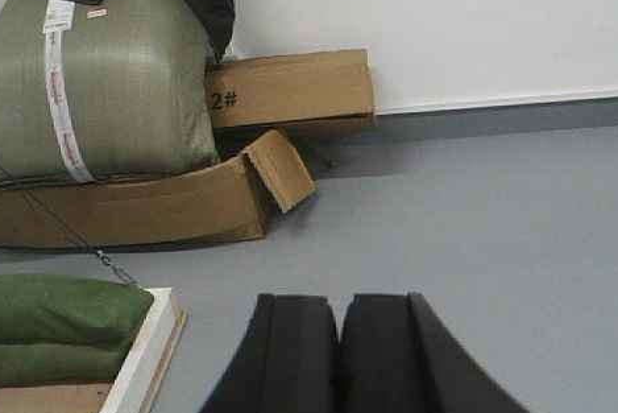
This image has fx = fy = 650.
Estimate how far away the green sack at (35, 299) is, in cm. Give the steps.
True size ≈ 14.5 cm
Edge pixels: (35, 273), (35, 339)
Apparent size = 339 - 273 = 66 px
Depth = focal length × true size / apparent size = 650 × 14.5 / 66 = 142.8 cm
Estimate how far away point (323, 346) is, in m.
0.112
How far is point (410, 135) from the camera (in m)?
2.225
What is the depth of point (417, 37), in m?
2.070
